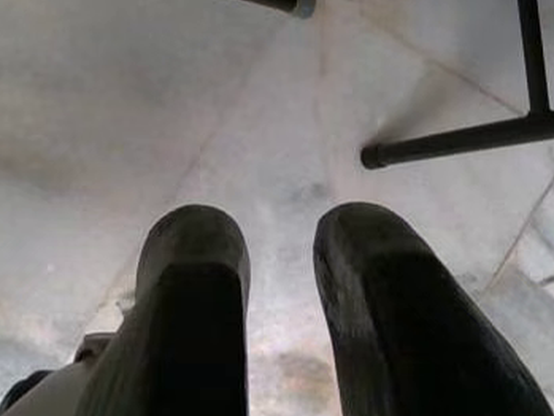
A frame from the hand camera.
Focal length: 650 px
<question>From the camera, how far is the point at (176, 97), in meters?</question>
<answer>0.644</answer>
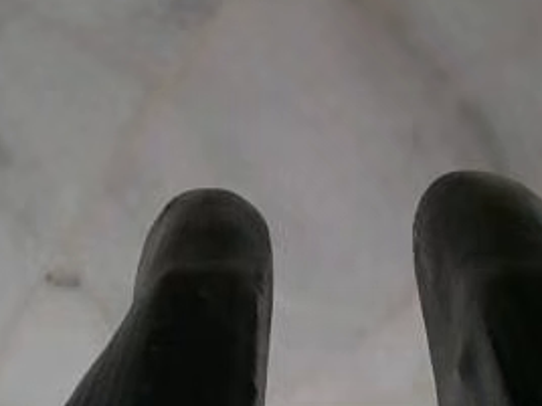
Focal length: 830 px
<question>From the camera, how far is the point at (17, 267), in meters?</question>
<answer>0.687</answer>
